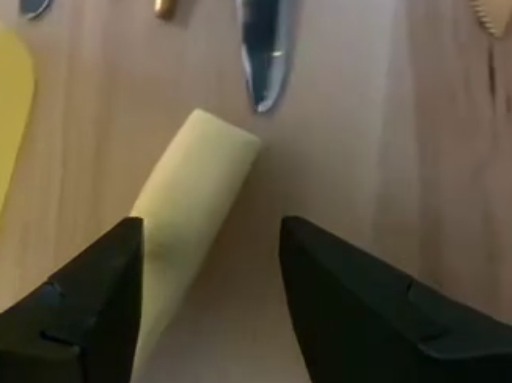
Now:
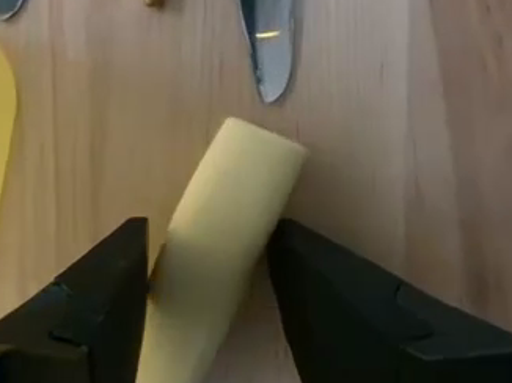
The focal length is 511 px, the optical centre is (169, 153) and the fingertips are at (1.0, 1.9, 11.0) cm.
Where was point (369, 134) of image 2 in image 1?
[348, 147]
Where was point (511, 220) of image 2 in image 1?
[466, 233]
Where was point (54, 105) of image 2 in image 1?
[67, 98]
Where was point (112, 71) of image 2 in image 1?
[121, 74]
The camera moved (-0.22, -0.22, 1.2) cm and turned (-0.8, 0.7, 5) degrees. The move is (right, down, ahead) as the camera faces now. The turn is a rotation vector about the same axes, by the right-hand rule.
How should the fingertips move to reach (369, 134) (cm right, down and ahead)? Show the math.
Match in image 1: (348, 147)
Lens distortion: small
Corrected for the turn = (348, 147) rotated by (0.8, -0.7, -5) degrees = (340, 125)
Shift in x = 340 − 369 = -29 px
Pixels from centre = 340 − 169 = 171 px
Depth = (focal length × move right − pixels from centre × move ahead) / shift = (511 × (-0.22) − 171 × 1.2) / (-29) = (-112.42 − 205.2) / (-29) = -317.62 / (-29) = 11.0 cm
Right of the camera = (x − centre x) × depth / focal length = (369 − 169) × 11.0 / 511 = 4.3 cm
Down from the camera = (y − centre y) × depth / focal length = (134 − 153) × 11.0 / 511 = -0.4 cm
Offset = (right, down, depth) − fingertips = (4.3, -0.4, 11.0) − (1.0, 1.9, 11.0) = (3.3, -2.3, 0.0) cm
Between the fingers? no
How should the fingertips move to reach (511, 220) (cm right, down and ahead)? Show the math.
Match in image 1: (466, 233)
Lens distortion: small
Corrected for the turn = (466, 233) rotated by (0.8, -0.7, -5) degrees = (463, 200)
Shift in x = 463 − 511 = -48 px
Pixels from centre = 463 − 169 = 294 px
Depth = (focal length × move right − pixels from centre × move ahead) / shift = (511 × (-0.22) − 294 × 1.2) / (-48) = (-112.42 − 352.8) / (-48) = -465.22 / (-48) = 9.7 cm
Right of the camera = (x − centre x) × depth / focal length = (511 − 169) × 9.7 / 511 = 6.5 cm
Down from the camera = (y − centre y) × depth / focal length = (220 − 153) × 9.7 / 511 = 1.3 cm
Offset = (right, down, depth) − fingertips = (6.5, 1.3, 9.7) − (1.0, 1.9, 11.0) = (5.5, -0.6, -1.3) cm
Between the fingers? no
